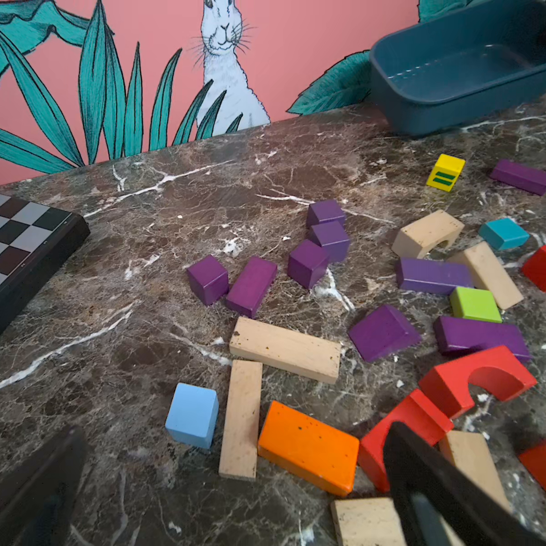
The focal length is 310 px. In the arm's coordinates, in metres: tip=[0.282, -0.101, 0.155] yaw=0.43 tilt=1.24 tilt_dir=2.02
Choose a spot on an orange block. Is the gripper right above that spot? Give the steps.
Orange block: pixel (305, 446)
Spot straight below the gripper: (245, 511)
Gap right in the image ~ 0.040 m
Gap up in the image ~ 0.027 m
Image right, in the arm's axes = (cos(yaw), sin(yaw)) = (cos(0.43), sin(0.43)) = (0.909, 0.417)
Image up, in the arm's axes = (-sin(yaw), cos(yaw)) = (-0.417, 0.909)
Move = gap right * image right + gap up * image up = 0.040 * (0.909, 0.417) + 0.027 * (-0.417, 0.909) = (0.025, 0.041) m
New position = tip + move = (0.282, -0.101) + (0.025, 0.041) = (0.307, -0.060) m
Length of the move = sqrt(0.025**2 + 0.041**2) = 0.048 m
Lined up (within 0.02 m)? 0.048 >= 0.02, so no
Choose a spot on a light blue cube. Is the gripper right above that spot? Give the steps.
Light blue cube: pixel (193, 412)
Spot straight below the gripper: (245, 511)
Gap right in the image ~ -0.033 m
Gap up in the image ~ 0.048 m
Image right, in the arm's axes = (cos(yaw), sin(yaw)) = (cos(0.43), sin(0.43)) = (0.909, 0.417)
Image up, in the arm's axes = (-sin(yaw), cos(yaw)) = (-0.417, 0.909)
Move = gap right * image right + gap up * image up = -0.033 * (0.909, 0.417) + 0.048 * (-0.417, 0.909) = (-0.050, 0.030) m
New position = tip + move = (0.282, -0.101) + (-0.050, 0.030) = (0.232, -0.071) m
Length of the move = sqrt((-0.050)**2 + 0.030**2) = 0.058 m
Lined up (within 0.02 m)? 0.058 >= 0.02, so no
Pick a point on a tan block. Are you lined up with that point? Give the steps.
Tan block: pixel (420, 235)
Spot straight below the gripper: (245, 511)
Gap right in the image ~ 0.183 m
Gap up in the image ~ 0.201 m
Image right, in the arm's axes = (cos(yaw), sin(yaw)) = (cos(0.43), sin(0.43)) = (0.909, 0.417)
Image up, in the arm's axes = (-sin(yaw), cos(yaw)) = (-0.417, 0.909)
Move = gap right * image right + gap up * image up = 0.183 * (0.909, 0.417) + 0.201 * (-0.417, 0.909) = (0.083, 0.259) m
New position = tip + move = (0.282, -0.101) + (0.083, 0.259) = (0.365, 0.158) m
Length of the move = sqrt(0.083**2 + 0.259**2) = 0.272 m
Lined up (within 0.02 m)? 0.272 >= 0.02, so no
